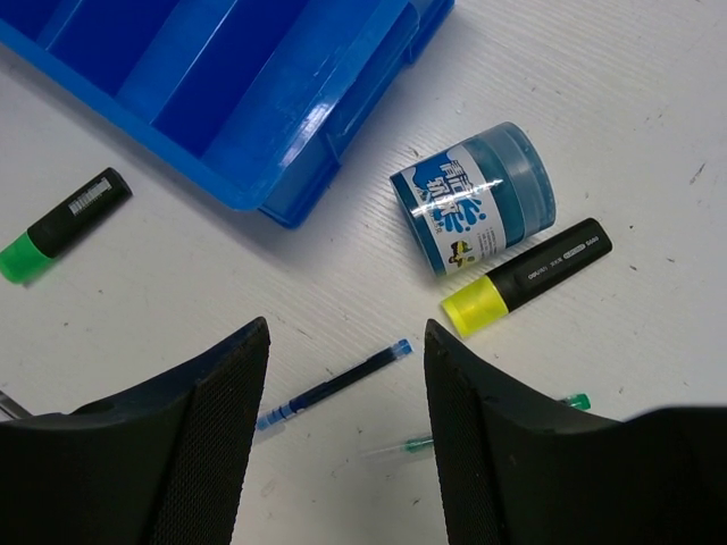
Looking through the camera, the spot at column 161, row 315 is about 0.31 m away.
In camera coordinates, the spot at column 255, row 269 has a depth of 0.30 m.
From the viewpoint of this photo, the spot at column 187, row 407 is 0.08 m away.
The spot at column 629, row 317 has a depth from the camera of 0.27 m.
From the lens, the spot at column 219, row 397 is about 0.10 m away.
